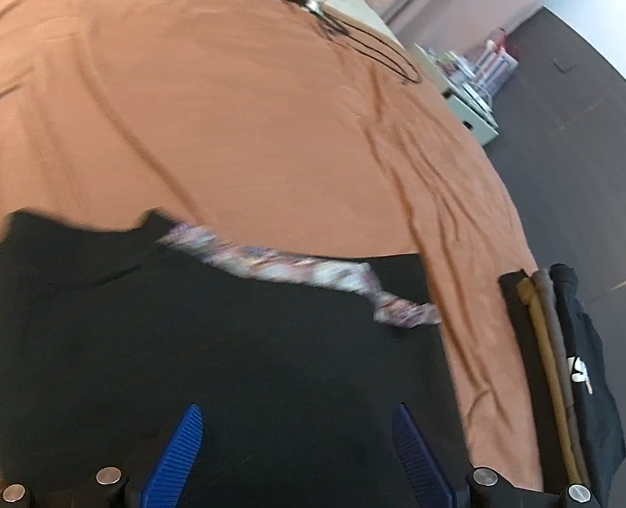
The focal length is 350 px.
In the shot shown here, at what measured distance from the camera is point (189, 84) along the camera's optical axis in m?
0.27

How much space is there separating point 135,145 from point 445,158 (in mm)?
431

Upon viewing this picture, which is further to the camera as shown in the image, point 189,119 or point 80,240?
point 189,119

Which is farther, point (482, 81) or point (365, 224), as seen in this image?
point (482, 81)

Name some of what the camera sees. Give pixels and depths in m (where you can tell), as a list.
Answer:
- orange bedspread [177,107]: 0.251 m
- black cord [338,27]
- black knit garment [200,350]: 0.152 m

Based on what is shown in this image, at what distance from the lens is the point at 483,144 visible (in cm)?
143.2

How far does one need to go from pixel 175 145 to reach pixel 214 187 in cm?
4.5

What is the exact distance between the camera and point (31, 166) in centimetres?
16.3

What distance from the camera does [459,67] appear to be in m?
1.18

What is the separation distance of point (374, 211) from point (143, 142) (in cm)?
20.9

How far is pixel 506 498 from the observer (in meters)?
0.06

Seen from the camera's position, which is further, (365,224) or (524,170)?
(524,170)

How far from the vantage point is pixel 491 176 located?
588 millimetres

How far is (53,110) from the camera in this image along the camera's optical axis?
18.8 cm

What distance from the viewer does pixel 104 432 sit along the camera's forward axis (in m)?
0.11

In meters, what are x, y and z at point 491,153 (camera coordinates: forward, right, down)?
(1.431, 0.818, -0.492)

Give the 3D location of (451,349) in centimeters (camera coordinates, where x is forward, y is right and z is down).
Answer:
(29.3, 12.7, 8.2)

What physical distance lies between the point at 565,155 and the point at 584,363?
117.1 centimetres
